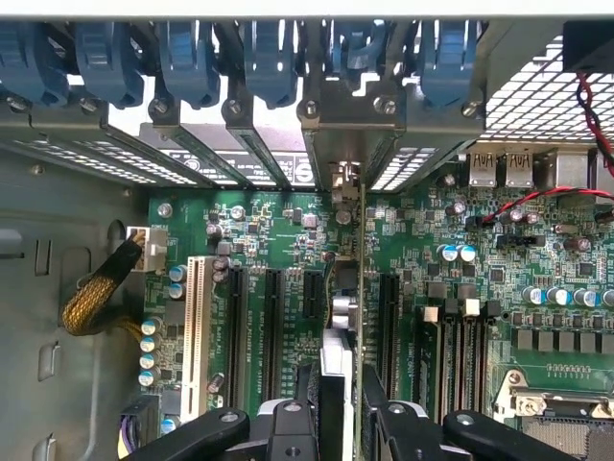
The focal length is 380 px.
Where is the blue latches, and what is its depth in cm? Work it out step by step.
Position in the image: (270, 67)
Endpoints: (244, 65), (295, 63)
Span in the image = sqrt((295 - 244)**2 + (65 - 63)**2) = 51 px
Real span ~ 1.2 cm
Distance from the camera = focal length * real span / span in the image = 380 * 1.2 / 51 = 8.9 cm
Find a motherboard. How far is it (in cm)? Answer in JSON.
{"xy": [287, 240], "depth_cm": 21.0}
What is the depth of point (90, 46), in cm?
8.8
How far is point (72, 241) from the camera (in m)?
0.17
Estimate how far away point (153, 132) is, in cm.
11.7
